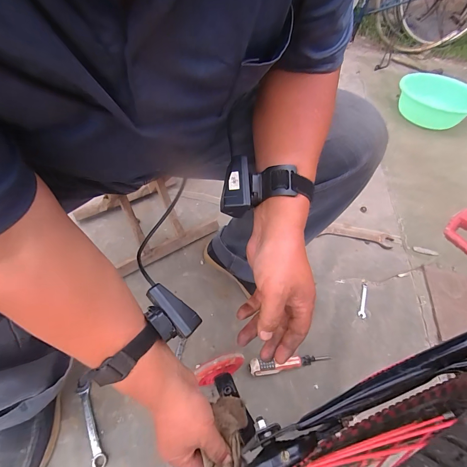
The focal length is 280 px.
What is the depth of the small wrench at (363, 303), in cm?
72.5
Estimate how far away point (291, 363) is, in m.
0.582
